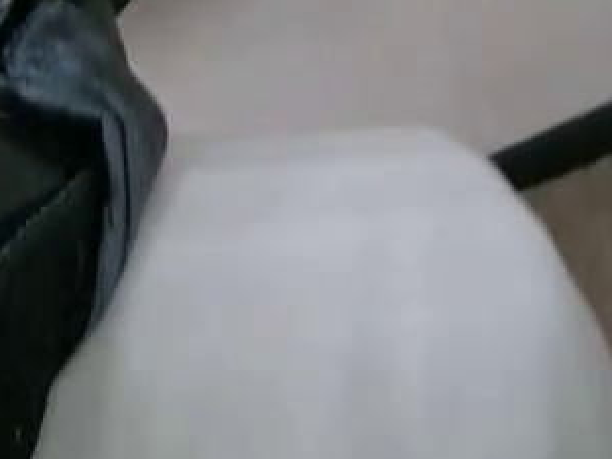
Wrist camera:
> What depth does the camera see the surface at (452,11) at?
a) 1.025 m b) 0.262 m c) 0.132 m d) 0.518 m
d) 0.518 m
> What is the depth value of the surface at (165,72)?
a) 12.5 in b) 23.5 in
b) 23.5 in
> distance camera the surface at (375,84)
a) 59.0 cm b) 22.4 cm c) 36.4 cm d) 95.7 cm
a) 59.0 cm
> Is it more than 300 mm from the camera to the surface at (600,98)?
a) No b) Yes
b) Yes
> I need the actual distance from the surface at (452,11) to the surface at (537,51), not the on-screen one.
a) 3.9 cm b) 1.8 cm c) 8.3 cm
c) 8.3 cm
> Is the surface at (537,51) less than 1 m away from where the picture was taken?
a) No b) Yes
b) Yes
